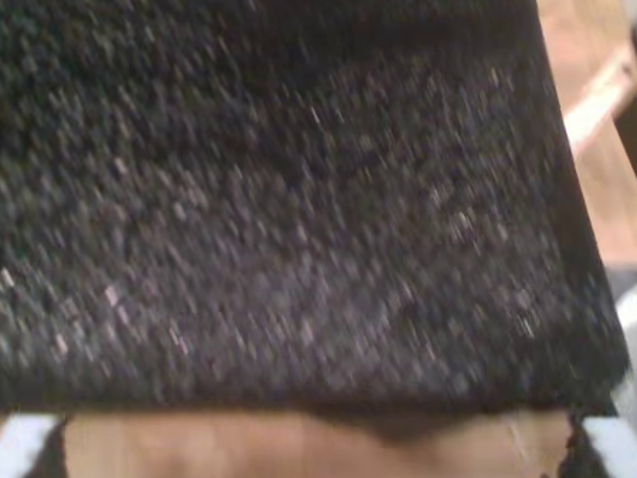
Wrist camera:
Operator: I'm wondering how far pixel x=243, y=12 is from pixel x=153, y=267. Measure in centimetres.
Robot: The distance is about 15.1 cm.
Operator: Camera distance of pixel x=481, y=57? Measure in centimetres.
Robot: I'd say 45.4 cm.
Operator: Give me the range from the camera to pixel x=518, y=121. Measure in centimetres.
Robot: Roughly 43.6 cm.
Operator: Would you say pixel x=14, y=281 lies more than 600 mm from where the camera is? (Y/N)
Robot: N
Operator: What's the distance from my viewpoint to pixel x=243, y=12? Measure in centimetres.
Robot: I'd estimate 43.5 cm.
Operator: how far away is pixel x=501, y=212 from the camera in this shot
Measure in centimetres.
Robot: Somewhere near 40.0 cm.
